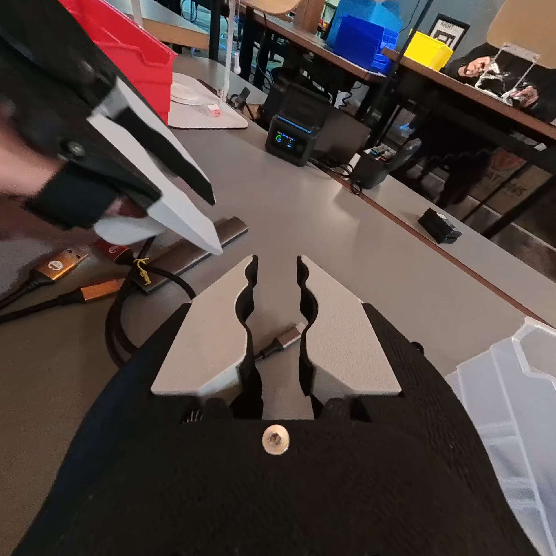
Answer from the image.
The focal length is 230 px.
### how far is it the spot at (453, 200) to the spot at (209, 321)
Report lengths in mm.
Approximately 2405 mm

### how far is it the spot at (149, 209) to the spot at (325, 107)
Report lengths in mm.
Approximately 369 mm

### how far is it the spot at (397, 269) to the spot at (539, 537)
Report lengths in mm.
Approximately 242 mm

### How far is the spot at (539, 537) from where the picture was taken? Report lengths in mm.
Approximately 87 mm

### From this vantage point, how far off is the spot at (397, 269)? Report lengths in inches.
Approximately 11.7 in

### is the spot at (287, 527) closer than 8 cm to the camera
Yes

